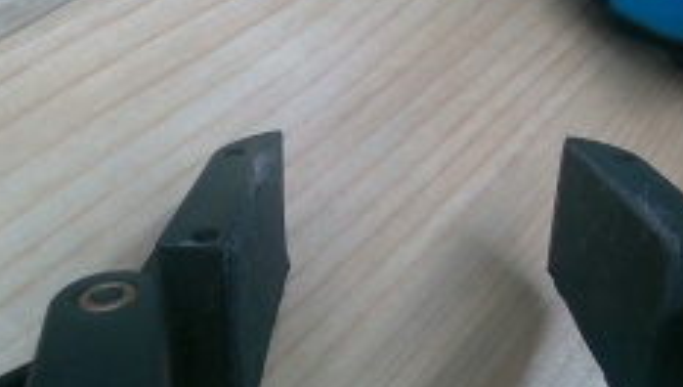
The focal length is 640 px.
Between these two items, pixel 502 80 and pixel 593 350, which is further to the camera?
pixel 502 80

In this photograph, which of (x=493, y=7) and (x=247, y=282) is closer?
(x=247, y=282)

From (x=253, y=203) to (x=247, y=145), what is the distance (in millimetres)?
16

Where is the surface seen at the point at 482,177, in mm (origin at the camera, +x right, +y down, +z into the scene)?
(27, -3, 122)

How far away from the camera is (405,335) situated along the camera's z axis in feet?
0.348

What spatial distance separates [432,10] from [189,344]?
98 mm

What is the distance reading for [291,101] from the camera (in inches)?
4.94

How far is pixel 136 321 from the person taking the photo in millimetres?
63

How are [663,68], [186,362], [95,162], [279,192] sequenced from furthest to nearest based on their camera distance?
[663,68] → [95,162] → [279,192] → [186,362]

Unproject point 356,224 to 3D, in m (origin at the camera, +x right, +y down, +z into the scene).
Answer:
(0.003, 0.005, 0.114)

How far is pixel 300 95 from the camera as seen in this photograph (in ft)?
0.414

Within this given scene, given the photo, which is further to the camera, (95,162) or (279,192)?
(95,162)

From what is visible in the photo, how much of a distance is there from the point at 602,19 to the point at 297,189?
0.085 meters

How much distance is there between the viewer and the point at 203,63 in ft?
0.418

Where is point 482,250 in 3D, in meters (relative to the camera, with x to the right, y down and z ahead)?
(0.026, 0.010, 0.115)

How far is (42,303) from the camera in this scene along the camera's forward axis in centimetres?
10.3

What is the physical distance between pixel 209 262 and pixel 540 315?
0.065m

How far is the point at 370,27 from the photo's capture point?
5.37 inches

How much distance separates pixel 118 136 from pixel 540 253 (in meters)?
0.080

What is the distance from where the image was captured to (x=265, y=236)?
8.4 cm

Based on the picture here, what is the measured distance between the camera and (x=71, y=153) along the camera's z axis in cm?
11.5

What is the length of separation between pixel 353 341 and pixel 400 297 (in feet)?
0.037

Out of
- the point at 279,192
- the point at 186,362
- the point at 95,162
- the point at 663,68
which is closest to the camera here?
the point at 186,362
